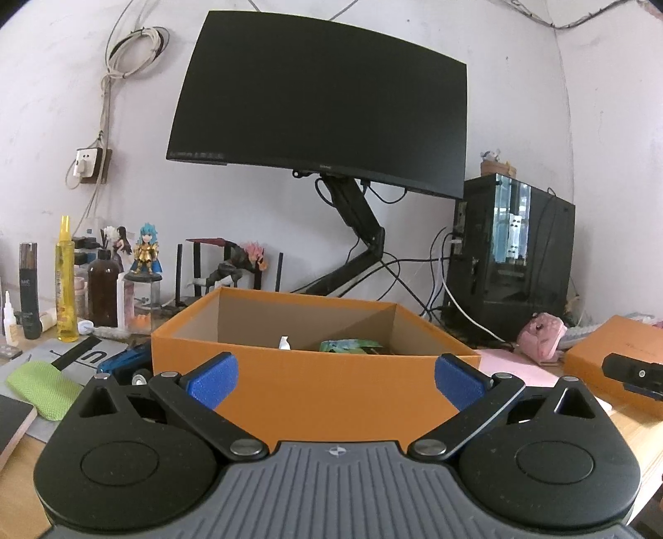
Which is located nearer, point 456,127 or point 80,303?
point 80,303

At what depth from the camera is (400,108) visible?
1.753 ft

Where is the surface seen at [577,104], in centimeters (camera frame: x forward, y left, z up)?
(85.2, -100.6, 76.1)

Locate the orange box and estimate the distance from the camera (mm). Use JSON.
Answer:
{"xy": [315, 373], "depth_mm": 231}

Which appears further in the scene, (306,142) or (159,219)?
(159,219)

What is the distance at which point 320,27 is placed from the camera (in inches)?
18.38

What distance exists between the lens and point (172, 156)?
1.503 feet

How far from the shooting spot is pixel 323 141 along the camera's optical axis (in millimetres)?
515

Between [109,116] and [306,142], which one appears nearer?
[306,142]

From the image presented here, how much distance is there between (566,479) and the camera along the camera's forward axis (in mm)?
37

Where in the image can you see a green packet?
[352,346]

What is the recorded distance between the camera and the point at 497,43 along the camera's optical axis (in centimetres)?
80.1

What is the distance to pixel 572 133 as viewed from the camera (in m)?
0.91

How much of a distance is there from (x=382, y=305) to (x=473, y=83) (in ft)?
2.85

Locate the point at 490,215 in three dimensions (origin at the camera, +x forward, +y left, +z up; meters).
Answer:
(0.695, -0.375, 0.170)

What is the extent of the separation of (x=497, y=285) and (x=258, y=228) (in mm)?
621

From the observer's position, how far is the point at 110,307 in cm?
45.3

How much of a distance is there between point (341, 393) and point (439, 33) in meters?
1.13

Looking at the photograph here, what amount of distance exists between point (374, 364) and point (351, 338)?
0.26 m
